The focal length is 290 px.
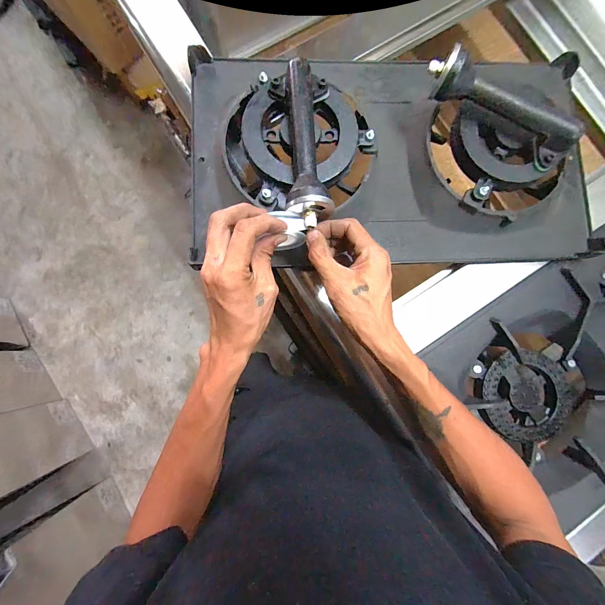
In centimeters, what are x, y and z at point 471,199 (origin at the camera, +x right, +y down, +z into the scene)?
(21.0, -12.7, 35.5)

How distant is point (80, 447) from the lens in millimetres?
1287

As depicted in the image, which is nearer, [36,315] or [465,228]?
[465,228]

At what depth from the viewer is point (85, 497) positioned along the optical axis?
114.1cm

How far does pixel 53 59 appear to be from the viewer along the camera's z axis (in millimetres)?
1455

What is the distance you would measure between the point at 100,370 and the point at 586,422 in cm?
162.2

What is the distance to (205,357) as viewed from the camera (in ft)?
0.980

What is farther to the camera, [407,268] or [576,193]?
[407,268]

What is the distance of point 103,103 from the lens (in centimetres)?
146.3

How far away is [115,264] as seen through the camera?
1.394 meters

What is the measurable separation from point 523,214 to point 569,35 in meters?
0.363

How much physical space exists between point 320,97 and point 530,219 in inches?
11.97

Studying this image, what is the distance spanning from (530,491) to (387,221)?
330 mm

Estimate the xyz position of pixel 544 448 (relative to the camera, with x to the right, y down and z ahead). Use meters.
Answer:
(0.343, 0.207, 0.390)

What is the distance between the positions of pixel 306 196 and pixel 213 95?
239mm

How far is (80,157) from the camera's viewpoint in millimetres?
1455

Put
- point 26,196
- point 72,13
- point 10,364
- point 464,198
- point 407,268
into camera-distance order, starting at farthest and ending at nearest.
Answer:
1. point 26,196
2. point 10,364
3. point 72,13
4. point 407,268
5. point 464,198

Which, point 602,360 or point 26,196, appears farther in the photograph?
point 26,196

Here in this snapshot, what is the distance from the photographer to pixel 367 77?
1.353ft

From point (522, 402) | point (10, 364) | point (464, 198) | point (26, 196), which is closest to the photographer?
point (464, 198)

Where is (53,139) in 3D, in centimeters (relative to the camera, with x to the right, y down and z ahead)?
(-121.5, -79.3, 146.0)

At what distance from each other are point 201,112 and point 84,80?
163.8 cm

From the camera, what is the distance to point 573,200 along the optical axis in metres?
0.389
